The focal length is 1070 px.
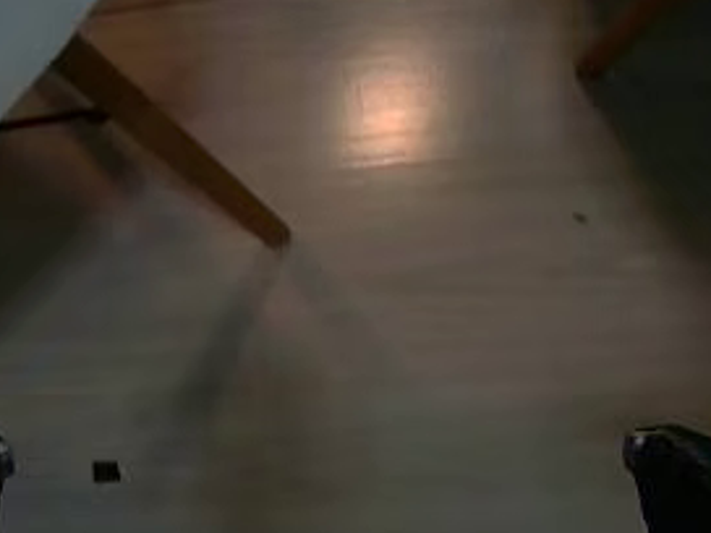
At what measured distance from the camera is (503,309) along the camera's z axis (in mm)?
865

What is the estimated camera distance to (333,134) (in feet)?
3.11

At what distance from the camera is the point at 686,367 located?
2.756 ft

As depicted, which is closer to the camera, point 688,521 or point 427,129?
point 688,521

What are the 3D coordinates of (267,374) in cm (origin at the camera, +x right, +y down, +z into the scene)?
(-7.1, 8.8, 85.4)

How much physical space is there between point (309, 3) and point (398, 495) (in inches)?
18.85

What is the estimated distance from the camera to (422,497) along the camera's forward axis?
0.81 metres

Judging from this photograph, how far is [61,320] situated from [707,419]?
521mm

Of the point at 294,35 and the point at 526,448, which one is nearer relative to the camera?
the point at 526,448

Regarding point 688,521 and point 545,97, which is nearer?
point 688,521

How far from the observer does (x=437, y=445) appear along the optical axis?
82.5cm

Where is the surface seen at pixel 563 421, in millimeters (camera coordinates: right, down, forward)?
(157, 120, 827)

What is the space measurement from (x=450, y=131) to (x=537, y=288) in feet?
0.53

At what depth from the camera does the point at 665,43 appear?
3.121ft

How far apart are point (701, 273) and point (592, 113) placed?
0.539 ft

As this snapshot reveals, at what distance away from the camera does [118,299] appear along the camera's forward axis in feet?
2.92

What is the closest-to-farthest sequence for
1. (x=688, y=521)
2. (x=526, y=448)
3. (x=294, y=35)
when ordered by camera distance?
1. (x=688, y=521)
2. (x=526, y=448)
3. (x=294, y=35)

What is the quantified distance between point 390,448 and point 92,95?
1.139ft

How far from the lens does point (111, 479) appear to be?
82.6 centimetres

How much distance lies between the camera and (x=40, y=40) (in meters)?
0.46

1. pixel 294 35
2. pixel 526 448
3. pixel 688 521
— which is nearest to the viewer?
pixel 688 521

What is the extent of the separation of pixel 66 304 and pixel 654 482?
2.722 feet

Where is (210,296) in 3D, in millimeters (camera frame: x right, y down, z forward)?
(-122, 26, 885)
